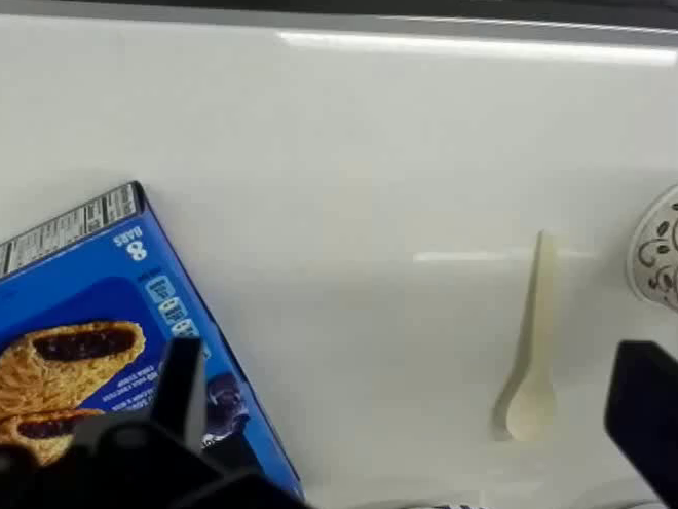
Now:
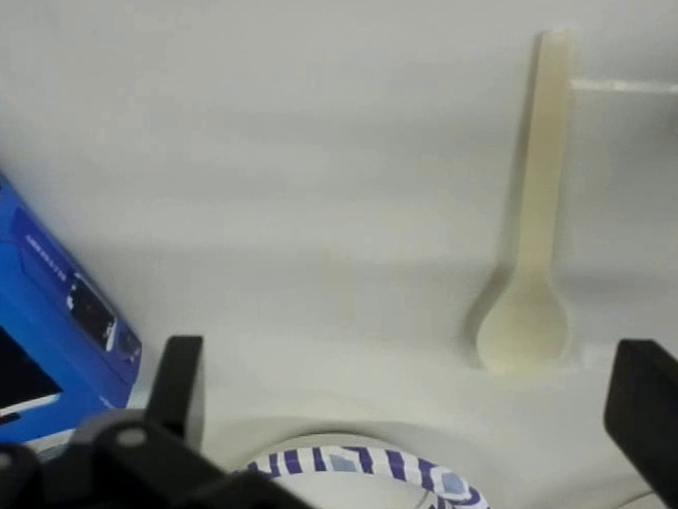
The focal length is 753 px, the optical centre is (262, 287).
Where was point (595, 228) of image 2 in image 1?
[568, 337]
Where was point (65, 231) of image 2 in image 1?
[256, 376]
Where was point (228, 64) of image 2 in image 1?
[379, 259]
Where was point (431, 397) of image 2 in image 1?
[473, 469]
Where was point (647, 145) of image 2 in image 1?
[593, 285]
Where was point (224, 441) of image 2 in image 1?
out of view
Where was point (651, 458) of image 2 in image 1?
on the gripper
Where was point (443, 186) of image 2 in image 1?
[488, 320]
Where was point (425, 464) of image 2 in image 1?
out of view
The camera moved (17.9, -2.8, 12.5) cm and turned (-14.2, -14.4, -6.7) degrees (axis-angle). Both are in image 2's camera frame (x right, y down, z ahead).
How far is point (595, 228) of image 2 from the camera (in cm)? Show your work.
Same point in image 1: (568, 337)
Lens distortion: small
With the camera's turn undone = (568, 337) rotated by (14.2, 14.4, 6.7) degrees = (826, 195)
Disparity in x = 826 - 595 = 231 px
Pixels from centre = 826 - 262 = 564 px
Depth = (focal length * move right - pixels from centre * move ahead) / disparity = (753 * 17.9 - 564 * 12.5) / 231 = (13478.7 - 7050) / 231 = 6428.7 / 231 = 27.8 cm
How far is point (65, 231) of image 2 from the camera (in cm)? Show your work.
Same point in image 1: (256, 376)
Lens distortion: small
With the camera's turn undone = (256, 376) rotated by (14.2, 14.4, 6.7) degrees = (450, 198)
Disparity in x = 450 - 65 = 385 px
Pixels from centre = 450 - 262 = 188 px
Depth = (focal length * move right - pixels from centre * move ahead) / disparity = (753 * 17.9 - 188 * 12.5) / 385 = (13478.7 - 2350) / 385 = 11128.7 / 385 = 28.9 cm
